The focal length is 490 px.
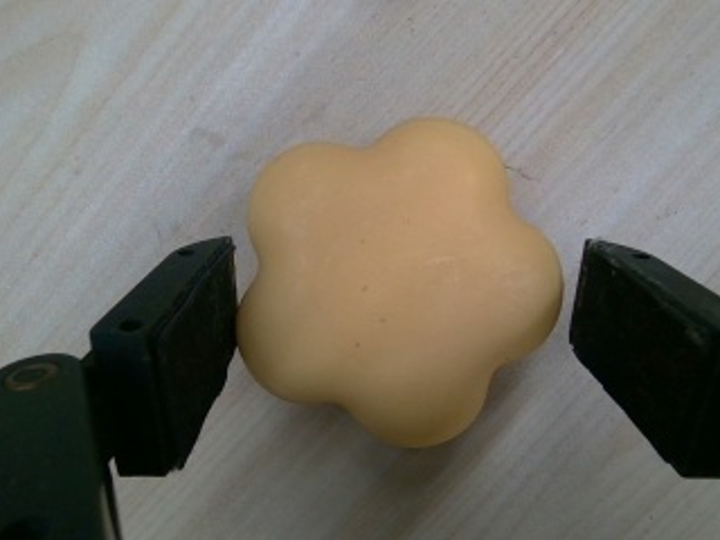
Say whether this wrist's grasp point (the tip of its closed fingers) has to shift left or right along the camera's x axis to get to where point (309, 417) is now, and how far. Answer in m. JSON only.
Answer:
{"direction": "left", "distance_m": 0.026}

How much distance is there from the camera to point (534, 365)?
0.122 metres

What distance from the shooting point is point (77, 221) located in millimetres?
124

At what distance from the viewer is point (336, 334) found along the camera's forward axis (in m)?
0.080

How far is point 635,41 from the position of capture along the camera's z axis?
121 mm

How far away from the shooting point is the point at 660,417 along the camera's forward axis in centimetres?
7.5

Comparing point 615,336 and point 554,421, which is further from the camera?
point 554,421

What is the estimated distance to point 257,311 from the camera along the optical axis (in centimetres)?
8.3

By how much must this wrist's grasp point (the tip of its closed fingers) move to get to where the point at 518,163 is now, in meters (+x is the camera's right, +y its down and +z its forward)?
(0.027, -0.029, 0.011)

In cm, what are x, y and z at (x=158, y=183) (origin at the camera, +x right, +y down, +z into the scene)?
(-5.0, -2.2, 12.3)

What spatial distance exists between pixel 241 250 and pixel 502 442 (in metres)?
0.081

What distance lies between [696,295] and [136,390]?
84 millimetres

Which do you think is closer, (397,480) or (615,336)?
(615,336)

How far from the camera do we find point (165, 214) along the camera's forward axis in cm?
12.3

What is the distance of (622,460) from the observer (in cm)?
12.2

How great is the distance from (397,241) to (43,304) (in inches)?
3.81

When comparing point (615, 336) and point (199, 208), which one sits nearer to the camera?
point (615, 336)

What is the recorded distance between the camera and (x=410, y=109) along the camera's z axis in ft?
0.401

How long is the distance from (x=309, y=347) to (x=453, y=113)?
2.91 inches

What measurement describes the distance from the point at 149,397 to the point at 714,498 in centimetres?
13.7

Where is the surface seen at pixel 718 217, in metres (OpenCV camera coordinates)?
(0.092, -0.014, 0.121)

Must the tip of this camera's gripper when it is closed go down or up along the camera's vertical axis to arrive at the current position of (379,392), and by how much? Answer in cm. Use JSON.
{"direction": "down", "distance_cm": 1.8}

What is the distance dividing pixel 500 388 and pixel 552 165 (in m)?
0.058

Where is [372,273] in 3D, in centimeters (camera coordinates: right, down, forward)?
(0.2, 0.1, 8.0)

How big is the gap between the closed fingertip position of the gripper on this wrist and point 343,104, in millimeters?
48
